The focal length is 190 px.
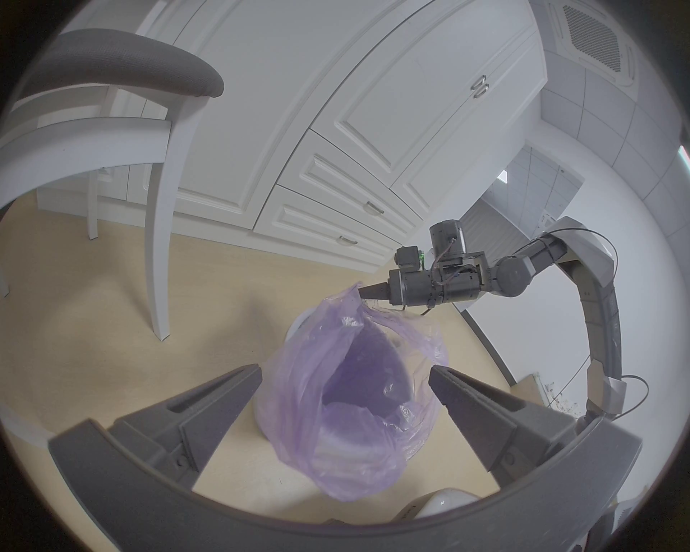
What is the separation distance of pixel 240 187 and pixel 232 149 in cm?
10.9

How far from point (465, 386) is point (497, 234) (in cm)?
593.8

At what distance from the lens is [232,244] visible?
591 millimetres

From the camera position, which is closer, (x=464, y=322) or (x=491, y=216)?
(x=464, y=322)

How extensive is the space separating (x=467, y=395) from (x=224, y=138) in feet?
1.910

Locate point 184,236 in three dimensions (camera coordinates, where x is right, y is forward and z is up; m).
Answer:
(-0.511, 0.473, 0.129)

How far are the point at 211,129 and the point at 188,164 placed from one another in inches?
4.17

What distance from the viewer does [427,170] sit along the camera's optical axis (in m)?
0.693

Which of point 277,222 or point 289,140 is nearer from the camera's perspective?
point 289,140

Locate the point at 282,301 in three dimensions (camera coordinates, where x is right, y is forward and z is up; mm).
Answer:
(-196, 570, -79)

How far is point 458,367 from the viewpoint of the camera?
3.355 feet

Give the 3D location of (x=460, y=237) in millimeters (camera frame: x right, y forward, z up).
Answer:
(182, 258, 62)

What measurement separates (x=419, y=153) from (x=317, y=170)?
1.370 feet

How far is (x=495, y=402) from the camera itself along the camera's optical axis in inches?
1.90

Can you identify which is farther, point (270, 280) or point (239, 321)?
point (270, 280)

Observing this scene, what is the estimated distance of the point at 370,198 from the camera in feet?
2.276

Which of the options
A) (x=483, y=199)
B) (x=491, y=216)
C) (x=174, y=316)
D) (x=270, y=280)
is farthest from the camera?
(x=483, y=199)

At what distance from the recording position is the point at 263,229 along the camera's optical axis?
1.949ft

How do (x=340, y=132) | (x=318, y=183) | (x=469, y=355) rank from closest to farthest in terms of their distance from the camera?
(x=340, y=132) → (x=318, y=183) → (x=469, y=355)

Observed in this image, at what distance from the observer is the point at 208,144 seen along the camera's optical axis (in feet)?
1.071

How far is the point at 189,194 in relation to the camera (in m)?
0.390

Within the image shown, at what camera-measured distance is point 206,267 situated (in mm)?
467

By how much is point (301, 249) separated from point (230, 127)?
0.504 meters
